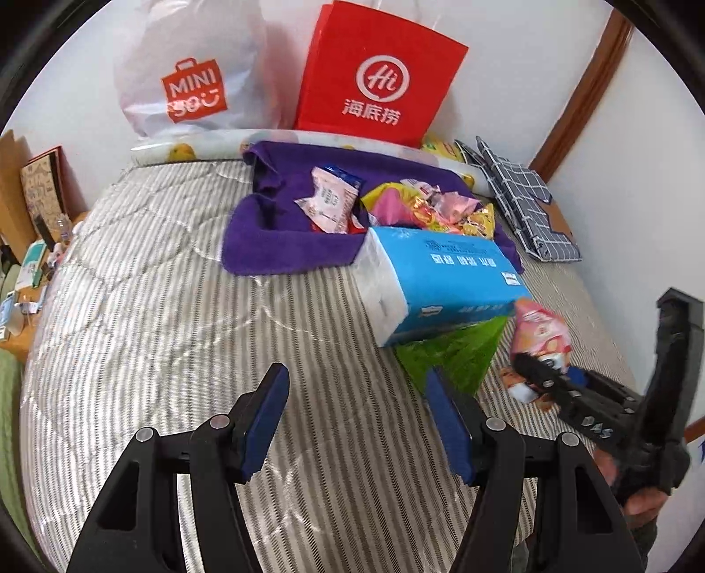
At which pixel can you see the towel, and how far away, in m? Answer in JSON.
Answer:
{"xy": [273, 238], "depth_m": 0.207}

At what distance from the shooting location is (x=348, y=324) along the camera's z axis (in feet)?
0.726

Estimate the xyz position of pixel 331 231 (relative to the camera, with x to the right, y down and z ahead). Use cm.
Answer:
(-2.4, -6.2, 24.2)

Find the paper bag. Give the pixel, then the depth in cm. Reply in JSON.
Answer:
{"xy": [374, 75], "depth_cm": 31.3}

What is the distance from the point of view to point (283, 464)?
0.464ft

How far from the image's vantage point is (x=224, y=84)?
24.4 centimetres

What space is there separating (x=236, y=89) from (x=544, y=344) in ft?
1.491

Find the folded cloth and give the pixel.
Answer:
[524,202]

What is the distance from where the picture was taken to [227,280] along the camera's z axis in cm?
21.2

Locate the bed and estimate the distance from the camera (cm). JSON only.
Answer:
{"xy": [176, 308], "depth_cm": 18.1}

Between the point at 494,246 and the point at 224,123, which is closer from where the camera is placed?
the point at 494,246

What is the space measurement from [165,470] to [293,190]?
317 mm

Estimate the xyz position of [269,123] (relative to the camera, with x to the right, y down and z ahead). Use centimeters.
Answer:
(-13.6, -27.5, 34.2)

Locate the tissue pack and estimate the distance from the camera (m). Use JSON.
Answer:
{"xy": [440, 277], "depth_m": 0.196}

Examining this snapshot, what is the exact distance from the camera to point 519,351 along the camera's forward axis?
191 millimetres

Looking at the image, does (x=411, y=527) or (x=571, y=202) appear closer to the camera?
(x=411, y=527)

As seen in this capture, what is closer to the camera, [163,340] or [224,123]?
[163,340]

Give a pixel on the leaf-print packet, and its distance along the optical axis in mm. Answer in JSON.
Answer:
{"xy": [454, 352], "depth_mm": 182}

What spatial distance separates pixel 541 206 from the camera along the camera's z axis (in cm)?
51.1

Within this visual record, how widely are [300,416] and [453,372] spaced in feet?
0.360

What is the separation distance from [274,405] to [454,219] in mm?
300

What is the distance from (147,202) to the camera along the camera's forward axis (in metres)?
0.238

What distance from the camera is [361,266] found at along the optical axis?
0.237 m
